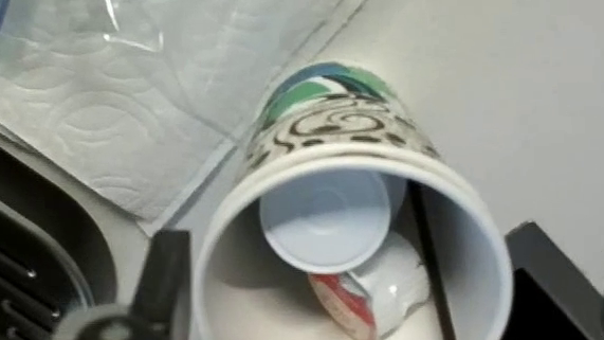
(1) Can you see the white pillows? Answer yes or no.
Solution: No.
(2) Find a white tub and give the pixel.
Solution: (326, 221)
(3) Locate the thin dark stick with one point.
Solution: (438, 291)
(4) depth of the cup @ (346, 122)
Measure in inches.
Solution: ~9.1 inches.
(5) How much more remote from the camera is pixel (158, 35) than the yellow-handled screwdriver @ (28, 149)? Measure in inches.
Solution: Can't see any yellow-handled screwdriver.
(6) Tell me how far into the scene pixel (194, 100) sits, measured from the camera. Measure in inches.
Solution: ~12.2 inches.
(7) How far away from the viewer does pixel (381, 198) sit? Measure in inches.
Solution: ~8.6 inches.
